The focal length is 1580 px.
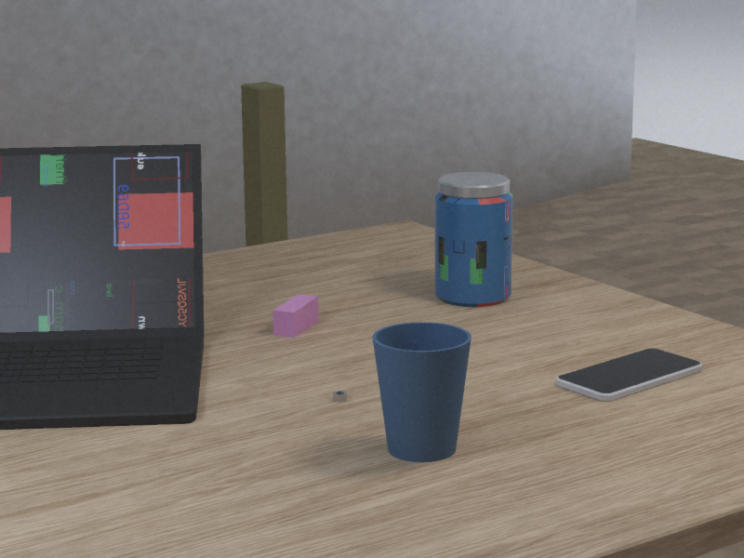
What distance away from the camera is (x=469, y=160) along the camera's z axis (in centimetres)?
614.9

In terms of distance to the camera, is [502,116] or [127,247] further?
[502,116]

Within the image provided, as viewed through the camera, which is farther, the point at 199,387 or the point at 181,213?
the point at 181,213

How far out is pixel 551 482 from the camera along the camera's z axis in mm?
1295

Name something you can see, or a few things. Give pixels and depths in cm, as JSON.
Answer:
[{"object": "cup", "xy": [421, 387], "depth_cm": 131.1}, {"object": "jar", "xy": [472, 239], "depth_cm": 175.6}]

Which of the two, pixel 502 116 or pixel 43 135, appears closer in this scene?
pixel 43 135

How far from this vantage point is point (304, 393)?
1508 mm

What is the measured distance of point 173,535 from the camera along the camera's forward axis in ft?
3.942

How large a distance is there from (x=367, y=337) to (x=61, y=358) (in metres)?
0.322

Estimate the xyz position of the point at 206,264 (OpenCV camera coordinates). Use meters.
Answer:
(-0.206, -0.018, 1.974)

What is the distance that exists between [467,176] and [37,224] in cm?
48.3

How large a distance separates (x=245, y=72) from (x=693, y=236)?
6.088 ft

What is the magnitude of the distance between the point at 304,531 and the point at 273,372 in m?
0.380

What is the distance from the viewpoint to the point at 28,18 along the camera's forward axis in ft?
15.080

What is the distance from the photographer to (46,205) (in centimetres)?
167.2

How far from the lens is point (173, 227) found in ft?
5.491

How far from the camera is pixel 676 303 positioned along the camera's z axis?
5.091 metres

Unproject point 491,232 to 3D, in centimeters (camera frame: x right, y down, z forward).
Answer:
(13.3, -5.1, 175.8)
